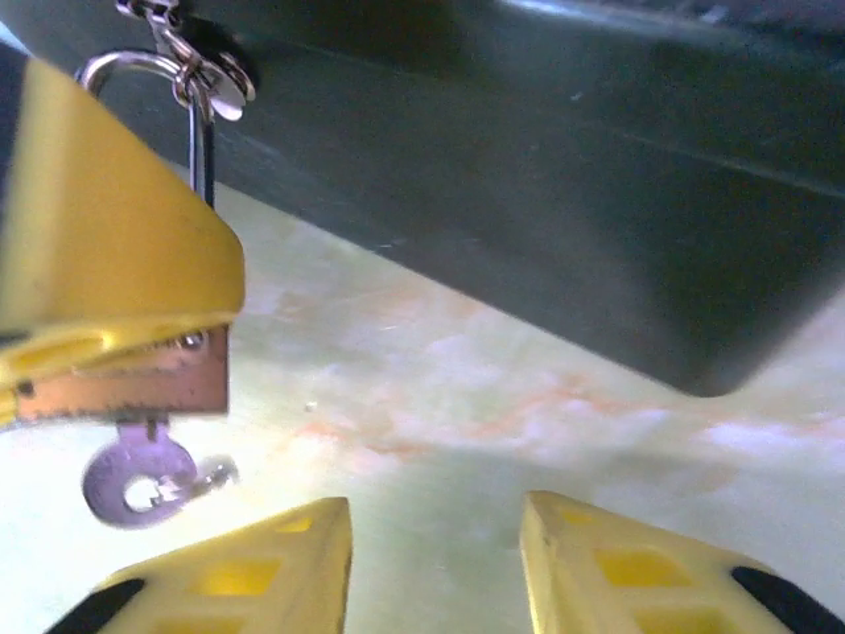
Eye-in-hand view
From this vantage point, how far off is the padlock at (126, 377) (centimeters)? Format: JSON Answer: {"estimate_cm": 8}
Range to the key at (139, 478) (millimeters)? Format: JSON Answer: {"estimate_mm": 87}
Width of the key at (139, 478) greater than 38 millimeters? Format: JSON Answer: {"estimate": false}
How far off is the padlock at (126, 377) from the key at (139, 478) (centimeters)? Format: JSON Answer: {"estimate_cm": 2}
